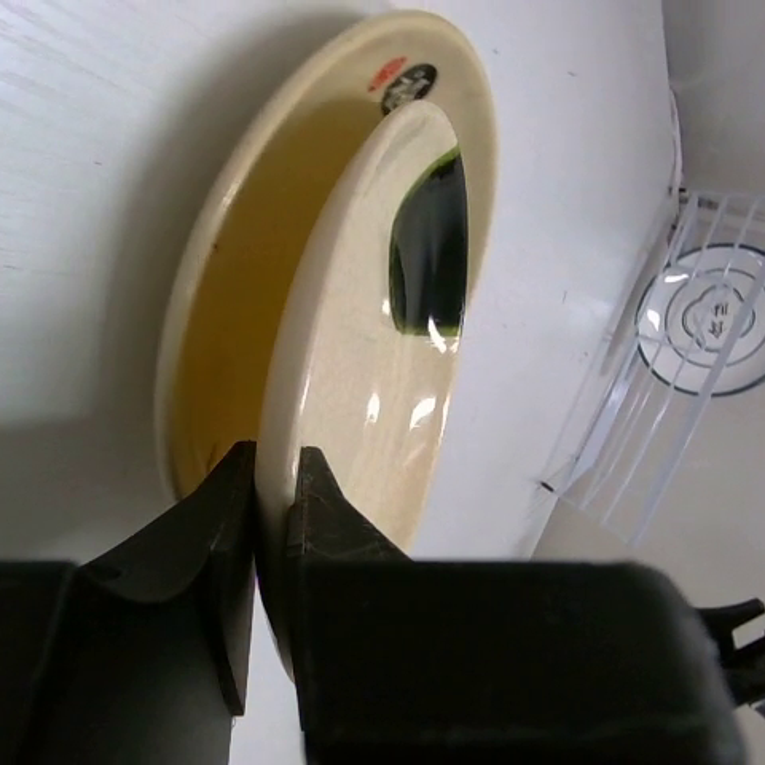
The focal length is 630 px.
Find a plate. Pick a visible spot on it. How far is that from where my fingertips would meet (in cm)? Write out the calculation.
Where the fingertips would meet: pixel (277, 459), depth ≈ 14.9 cm
Plate: pixel (689, 309), depth ≈ 73.1 cm
Ahead = object depth − fingertip depth = 73.1 − 14.9 = 58.2 cm
Right of the fingertips ≈ 46.4 cm
Down from the fingertips ≈ -10.9 cm
Total distance = √(ahead² + right² + down²) = √(58.2² + 46.4² + (-10.9)²) = 75.2 cm
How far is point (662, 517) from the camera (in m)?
0.986
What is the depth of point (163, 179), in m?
0.122
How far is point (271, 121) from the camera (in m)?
0.124
